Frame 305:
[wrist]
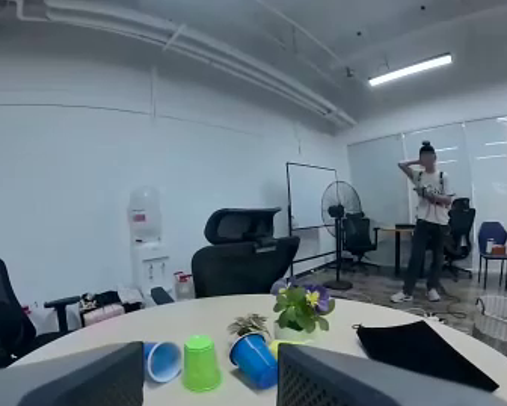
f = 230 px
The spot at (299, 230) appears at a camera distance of 3.31 m.
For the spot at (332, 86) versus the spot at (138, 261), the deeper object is the spot at (332, 86).
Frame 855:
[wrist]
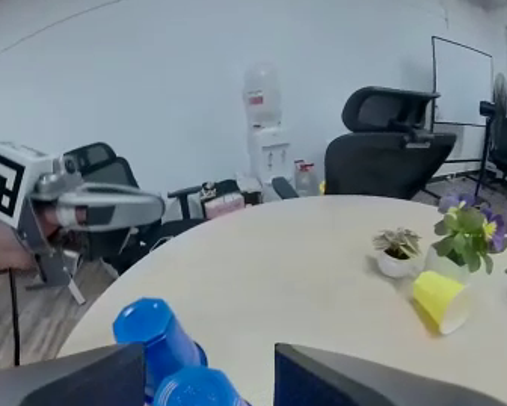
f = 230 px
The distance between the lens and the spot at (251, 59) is 1.79 m.
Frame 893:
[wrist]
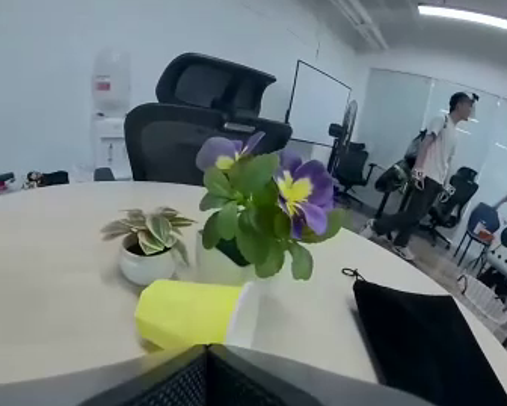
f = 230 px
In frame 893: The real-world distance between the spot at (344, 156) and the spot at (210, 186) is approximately 3.95 m.
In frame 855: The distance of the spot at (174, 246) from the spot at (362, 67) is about 2.48 m.
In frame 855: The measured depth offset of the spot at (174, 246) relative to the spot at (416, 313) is 0.24 m.
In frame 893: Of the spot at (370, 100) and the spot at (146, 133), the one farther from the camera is the spot at (370, 100).
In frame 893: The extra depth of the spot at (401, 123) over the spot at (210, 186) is 3.46 m.
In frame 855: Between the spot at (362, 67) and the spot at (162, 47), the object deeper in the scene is the spot at (362, 67).
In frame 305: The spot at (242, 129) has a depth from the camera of 3.03 m.
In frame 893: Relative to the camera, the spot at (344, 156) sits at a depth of 3.73 m.
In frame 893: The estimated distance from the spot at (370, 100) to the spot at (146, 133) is 4.55 m.
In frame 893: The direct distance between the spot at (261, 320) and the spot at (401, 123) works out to 4.53 m.
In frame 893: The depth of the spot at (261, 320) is 0.20 m.
